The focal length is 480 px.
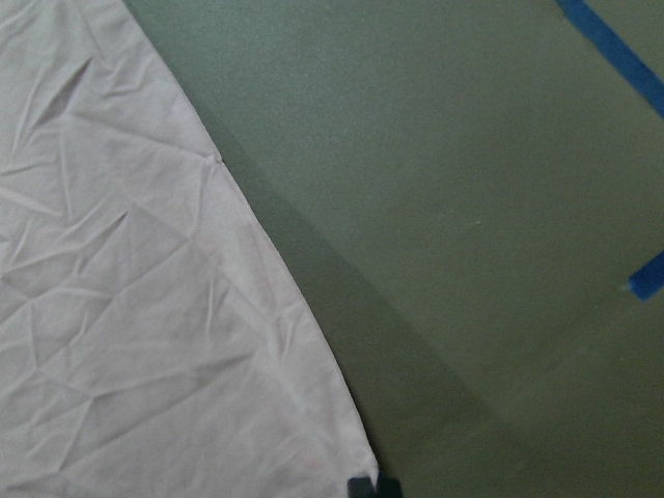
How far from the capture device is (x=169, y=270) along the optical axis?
202 mm

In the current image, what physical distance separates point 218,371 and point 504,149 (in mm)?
147

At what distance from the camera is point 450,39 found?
0.205 meters

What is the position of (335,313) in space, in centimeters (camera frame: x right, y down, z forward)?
(0.1, 2.7, 19.3)

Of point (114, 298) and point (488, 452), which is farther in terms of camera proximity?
point (114, 298)

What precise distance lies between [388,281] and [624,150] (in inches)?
4.24

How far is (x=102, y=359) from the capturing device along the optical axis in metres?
0.200

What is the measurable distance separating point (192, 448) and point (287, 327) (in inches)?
2.40

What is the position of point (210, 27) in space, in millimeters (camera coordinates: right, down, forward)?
(-56, -100, 217)

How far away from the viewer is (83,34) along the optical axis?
22.3 centimetres

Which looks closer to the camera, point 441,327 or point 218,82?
point 441,327

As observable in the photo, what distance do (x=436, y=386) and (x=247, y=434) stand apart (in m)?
0.076

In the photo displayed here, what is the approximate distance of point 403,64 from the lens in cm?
20.6

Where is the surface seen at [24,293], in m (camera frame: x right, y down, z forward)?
(-0.134, 0.020, 0.208)

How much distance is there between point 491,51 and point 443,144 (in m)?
0.046

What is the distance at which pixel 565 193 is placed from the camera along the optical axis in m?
0.191

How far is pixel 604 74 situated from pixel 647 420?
137mm

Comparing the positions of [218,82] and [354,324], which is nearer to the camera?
[354,324]

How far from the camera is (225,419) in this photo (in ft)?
0.627

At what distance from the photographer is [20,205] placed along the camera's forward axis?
214 mm

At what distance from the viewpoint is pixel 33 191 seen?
0.703 feet
